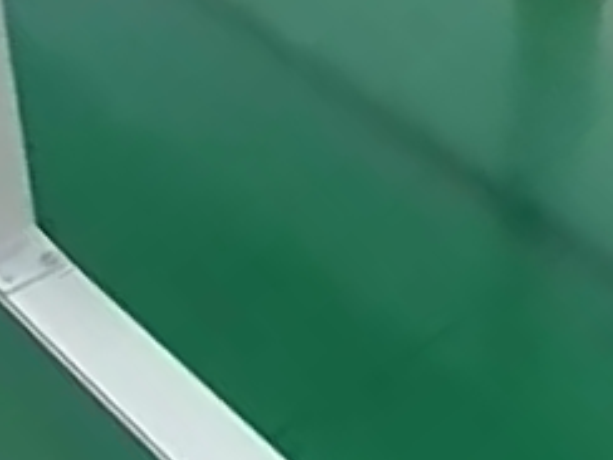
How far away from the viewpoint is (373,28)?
140.0 centimetres

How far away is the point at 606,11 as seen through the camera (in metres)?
1.01

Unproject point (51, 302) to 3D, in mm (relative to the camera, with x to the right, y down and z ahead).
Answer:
(-127, 36, 761)

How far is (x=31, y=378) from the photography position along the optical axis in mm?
681

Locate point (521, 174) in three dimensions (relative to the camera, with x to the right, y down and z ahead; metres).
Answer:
(0.147, -0.038, 1.091)

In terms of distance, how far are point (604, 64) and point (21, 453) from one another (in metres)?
0.52

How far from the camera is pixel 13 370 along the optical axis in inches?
27.05

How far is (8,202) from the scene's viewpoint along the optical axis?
75.9 centimetres

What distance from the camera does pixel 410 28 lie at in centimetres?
138.9

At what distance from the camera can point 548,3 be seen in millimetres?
1029

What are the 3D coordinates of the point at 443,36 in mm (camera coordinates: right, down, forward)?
(118, -169, 1380)

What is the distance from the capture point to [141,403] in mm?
712

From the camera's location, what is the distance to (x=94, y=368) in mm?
729
